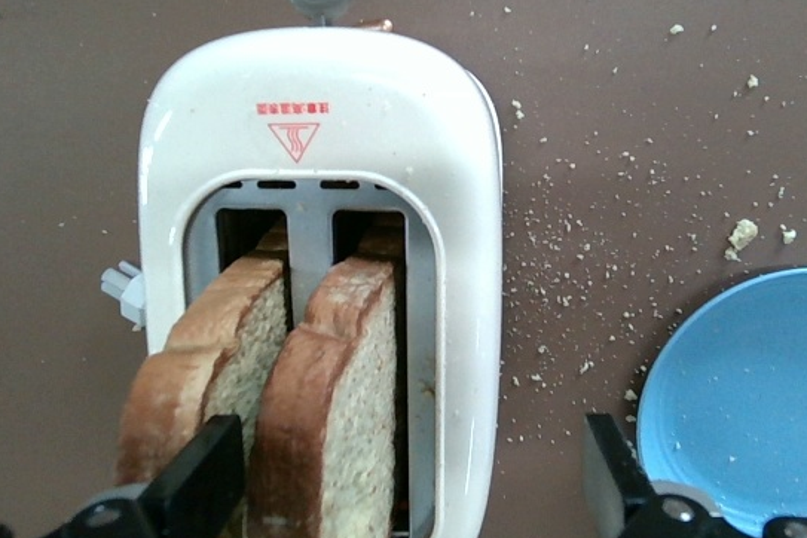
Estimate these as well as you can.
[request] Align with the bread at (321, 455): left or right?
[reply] left
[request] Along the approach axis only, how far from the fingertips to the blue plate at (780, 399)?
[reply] 18.9 cm
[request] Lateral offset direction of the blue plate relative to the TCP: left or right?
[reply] right
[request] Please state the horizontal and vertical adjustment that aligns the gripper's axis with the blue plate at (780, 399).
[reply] right by 21.7 cm, down by 7.4 cm
